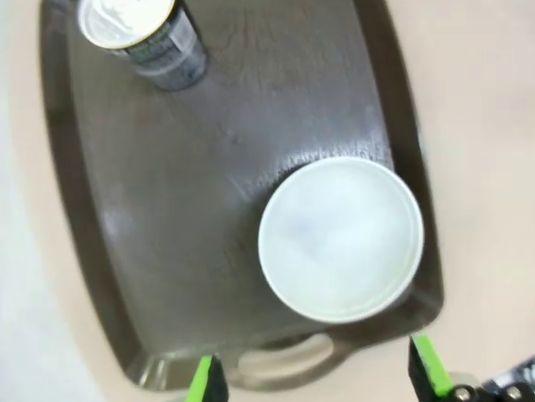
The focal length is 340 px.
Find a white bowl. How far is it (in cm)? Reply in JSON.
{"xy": [339, 237], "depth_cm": 27.0}
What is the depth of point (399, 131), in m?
0.262
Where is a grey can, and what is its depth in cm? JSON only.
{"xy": [139, 31], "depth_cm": 13.4}
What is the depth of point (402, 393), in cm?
31.0
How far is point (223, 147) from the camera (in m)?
0.255
